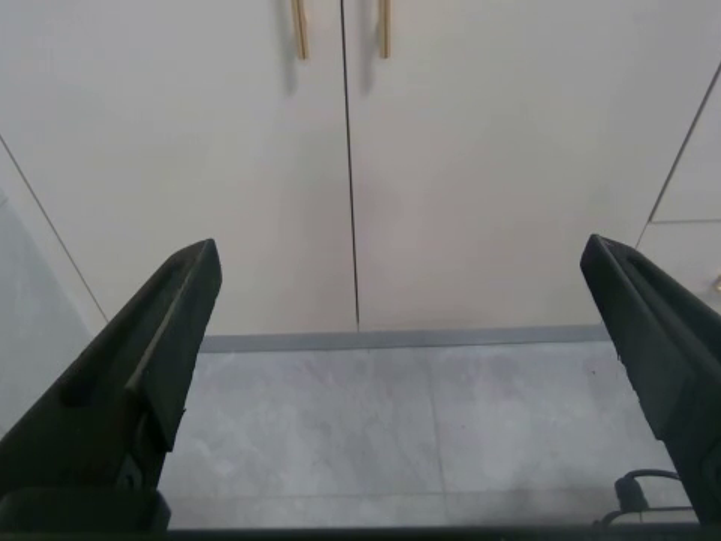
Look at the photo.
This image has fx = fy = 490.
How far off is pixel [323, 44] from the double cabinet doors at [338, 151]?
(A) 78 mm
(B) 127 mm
B
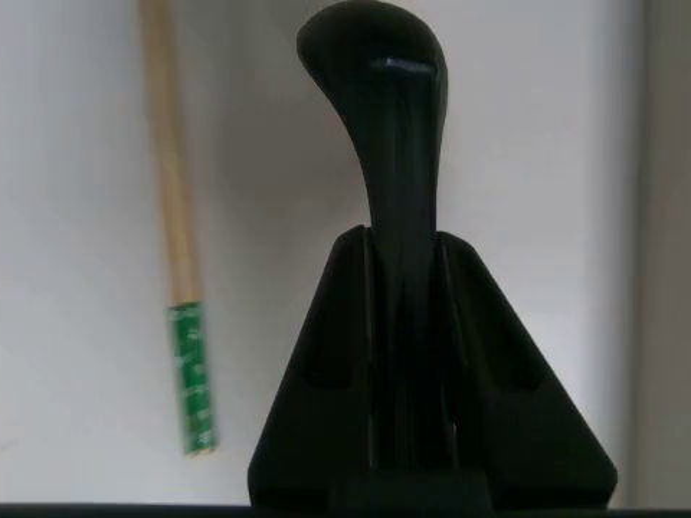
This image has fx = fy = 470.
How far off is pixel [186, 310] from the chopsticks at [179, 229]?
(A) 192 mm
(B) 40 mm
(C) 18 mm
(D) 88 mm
B
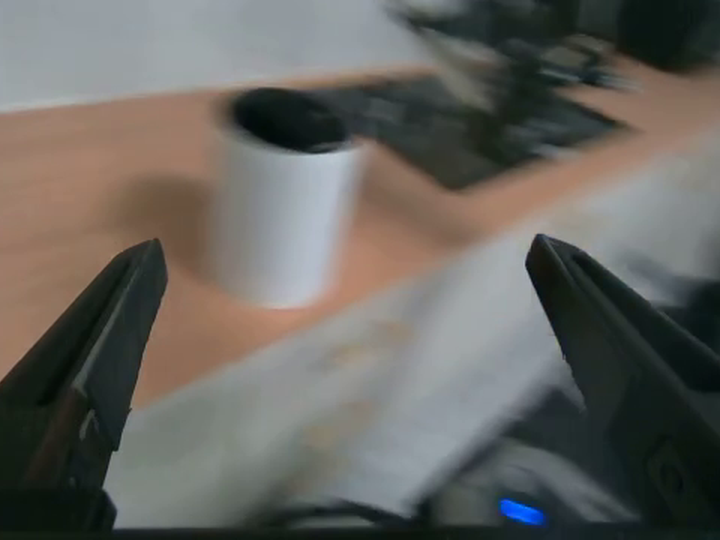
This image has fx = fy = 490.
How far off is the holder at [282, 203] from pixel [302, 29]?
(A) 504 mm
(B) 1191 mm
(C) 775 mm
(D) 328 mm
C
